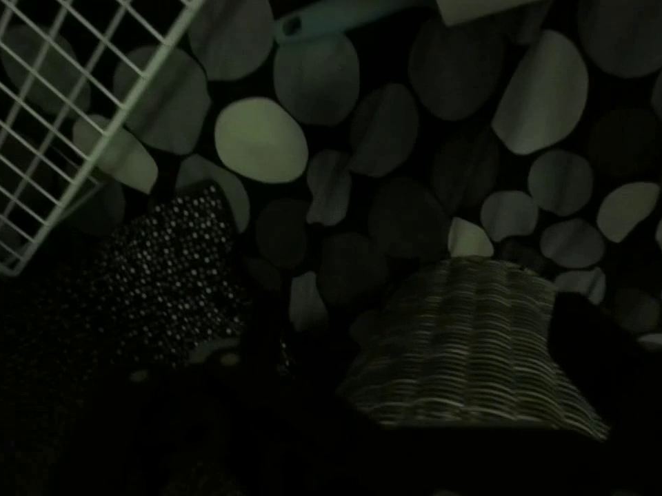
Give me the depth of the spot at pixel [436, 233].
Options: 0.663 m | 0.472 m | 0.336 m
0.472 m
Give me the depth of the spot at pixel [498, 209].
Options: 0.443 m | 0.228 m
0.443 m
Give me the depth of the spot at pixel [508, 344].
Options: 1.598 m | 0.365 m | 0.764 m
0.365 m
